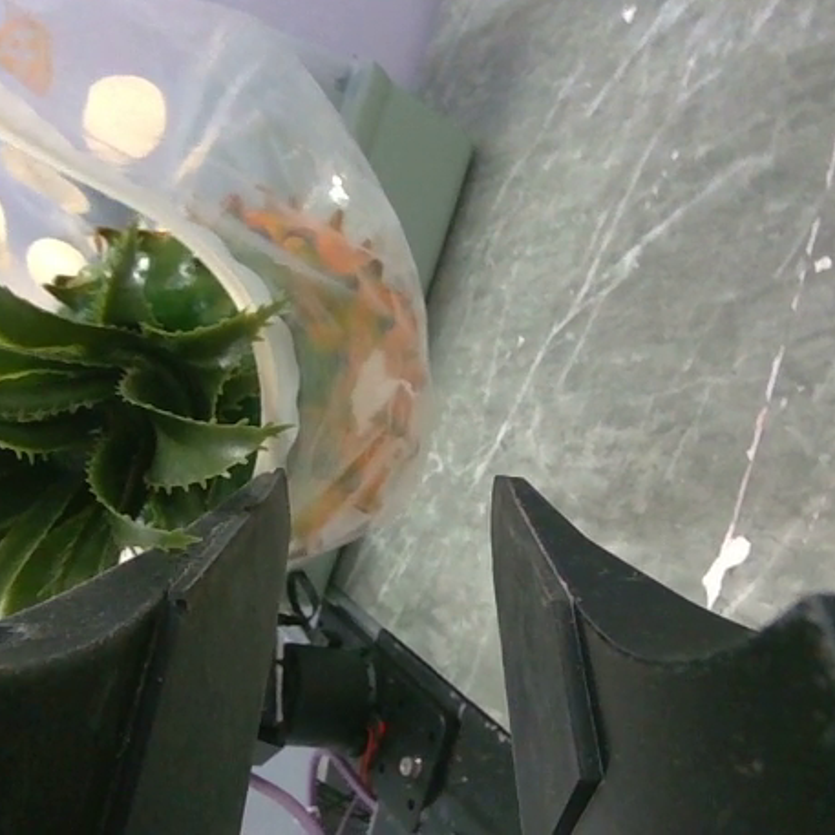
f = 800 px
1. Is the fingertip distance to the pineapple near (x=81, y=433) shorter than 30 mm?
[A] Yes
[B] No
[B] No
